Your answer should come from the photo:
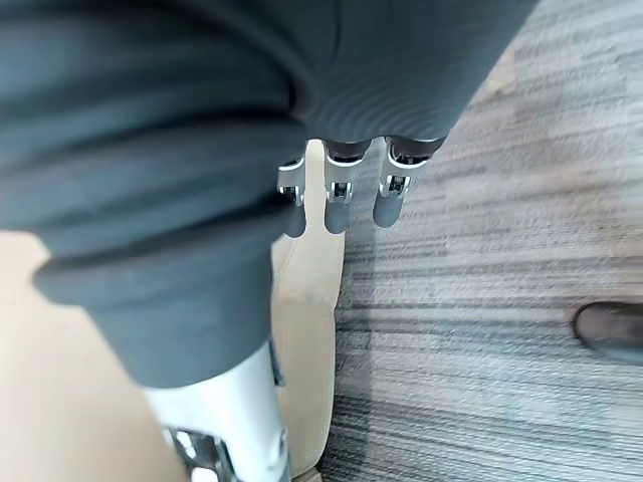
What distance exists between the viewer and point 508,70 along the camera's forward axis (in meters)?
0.481

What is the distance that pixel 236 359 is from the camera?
0.063m

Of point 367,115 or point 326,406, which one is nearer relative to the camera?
point 367,115

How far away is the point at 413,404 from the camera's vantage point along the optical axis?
438mm

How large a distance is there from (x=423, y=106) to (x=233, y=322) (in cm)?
6.6

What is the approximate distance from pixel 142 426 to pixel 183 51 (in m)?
0.235

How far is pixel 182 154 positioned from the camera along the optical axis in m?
0.045

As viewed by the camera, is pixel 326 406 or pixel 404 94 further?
pixel 326 406

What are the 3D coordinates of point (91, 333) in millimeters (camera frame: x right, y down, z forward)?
(-147, 53, 201)

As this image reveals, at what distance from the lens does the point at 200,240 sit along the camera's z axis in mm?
53

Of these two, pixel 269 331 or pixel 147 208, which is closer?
pixel 147 208

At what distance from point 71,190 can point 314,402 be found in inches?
17.96

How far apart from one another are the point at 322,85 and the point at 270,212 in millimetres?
28

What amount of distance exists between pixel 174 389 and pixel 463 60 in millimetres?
90

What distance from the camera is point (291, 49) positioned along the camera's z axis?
5.0cm

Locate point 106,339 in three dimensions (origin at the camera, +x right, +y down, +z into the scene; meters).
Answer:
(-0.041, 0.017, 0.060)

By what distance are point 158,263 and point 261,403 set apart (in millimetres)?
39

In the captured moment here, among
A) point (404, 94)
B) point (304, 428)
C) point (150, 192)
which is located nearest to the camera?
point (150, 192)

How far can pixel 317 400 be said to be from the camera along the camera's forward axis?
1.470ft

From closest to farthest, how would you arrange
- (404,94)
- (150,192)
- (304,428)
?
(150,192) → (404,94) → (304,428)

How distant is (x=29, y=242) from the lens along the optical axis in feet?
0.642

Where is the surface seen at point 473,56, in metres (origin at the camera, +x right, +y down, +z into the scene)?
(0.032, -0.040, 0.061)

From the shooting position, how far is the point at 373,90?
0.215ft
